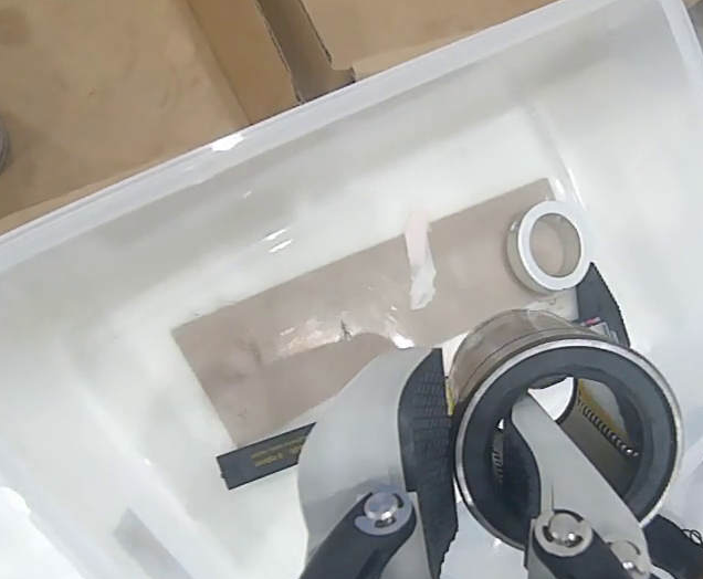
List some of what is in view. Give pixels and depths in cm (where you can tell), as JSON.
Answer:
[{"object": "black-rimmed cylindrical bearing", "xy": [649, 414], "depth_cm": 11.3}, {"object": "white ring", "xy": [551, 244]}]

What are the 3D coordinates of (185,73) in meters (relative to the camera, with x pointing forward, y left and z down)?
(0.266, 0.070, -0.092)

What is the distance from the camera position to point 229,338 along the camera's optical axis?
25.7 cm

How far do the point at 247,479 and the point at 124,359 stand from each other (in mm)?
72

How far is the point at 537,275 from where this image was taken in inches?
10.96

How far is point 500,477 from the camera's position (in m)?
0.119

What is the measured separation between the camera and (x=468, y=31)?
30.6 cm

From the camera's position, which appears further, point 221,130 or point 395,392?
point 221,130

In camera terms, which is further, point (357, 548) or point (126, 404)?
point (126, 404)

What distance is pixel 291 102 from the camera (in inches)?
8.59

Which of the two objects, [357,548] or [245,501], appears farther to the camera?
[245,501]

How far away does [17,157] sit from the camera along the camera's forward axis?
24.7 centimetres

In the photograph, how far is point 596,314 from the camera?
0.292 meters

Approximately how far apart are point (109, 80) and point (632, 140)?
0.931 ft

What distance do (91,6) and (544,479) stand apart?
0.266 meters

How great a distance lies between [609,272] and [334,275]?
171 millimetres

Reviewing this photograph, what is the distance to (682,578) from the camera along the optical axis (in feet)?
3.164

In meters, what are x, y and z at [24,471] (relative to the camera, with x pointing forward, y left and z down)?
(0.148, 0.085, 0.047)
